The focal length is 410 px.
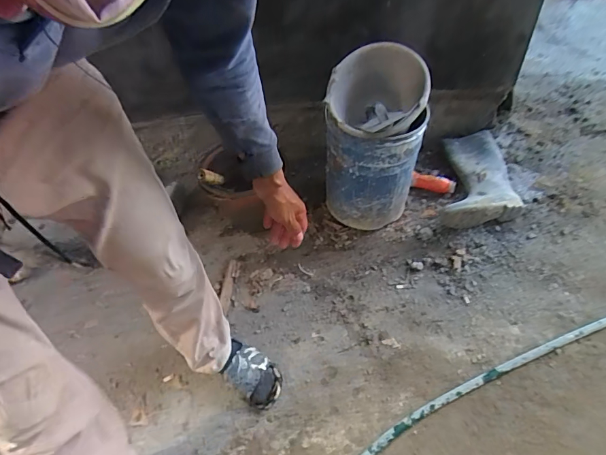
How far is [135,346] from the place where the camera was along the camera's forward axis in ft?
4.141

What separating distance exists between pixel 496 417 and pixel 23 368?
992 mm

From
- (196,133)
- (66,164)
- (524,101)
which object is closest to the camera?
(66,164)

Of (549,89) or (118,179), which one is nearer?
(118,179)

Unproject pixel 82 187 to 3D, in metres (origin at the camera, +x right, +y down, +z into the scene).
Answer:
(-0.291, -0.053, 0.566)

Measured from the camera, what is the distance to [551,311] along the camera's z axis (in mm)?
1175

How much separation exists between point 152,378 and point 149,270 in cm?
63.4

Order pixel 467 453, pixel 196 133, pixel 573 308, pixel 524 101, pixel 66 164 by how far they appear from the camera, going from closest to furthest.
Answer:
1. pixel 66 164
2. pixel 467 453
3. pixel 573 308
4. pixel 196 133
5. pixel 524 101

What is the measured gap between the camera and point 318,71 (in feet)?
4.899

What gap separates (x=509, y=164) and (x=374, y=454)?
120.0 cm

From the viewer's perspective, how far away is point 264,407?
107.4cm

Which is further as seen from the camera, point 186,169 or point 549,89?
point 549,89

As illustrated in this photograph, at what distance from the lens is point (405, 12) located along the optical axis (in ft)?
4.198

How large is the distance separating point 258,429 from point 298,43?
1251mm

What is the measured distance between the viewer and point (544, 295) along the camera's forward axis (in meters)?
1.213

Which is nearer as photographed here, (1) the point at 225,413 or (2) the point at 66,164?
(2) the point at 66,164

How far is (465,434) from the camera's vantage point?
974 millimetres

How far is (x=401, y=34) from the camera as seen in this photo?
4.316ft

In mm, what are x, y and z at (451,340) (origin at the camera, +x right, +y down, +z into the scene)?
(419, 317, 1142)

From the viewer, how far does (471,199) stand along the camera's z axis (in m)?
1.375

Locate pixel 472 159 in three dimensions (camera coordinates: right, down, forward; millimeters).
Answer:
(640, -256, 1525)

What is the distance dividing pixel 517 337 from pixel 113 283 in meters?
1.271

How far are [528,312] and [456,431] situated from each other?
42.7 cm
